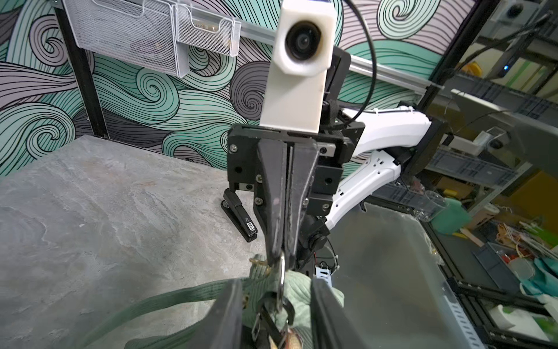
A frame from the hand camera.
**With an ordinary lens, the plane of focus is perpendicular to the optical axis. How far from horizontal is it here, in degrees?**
55

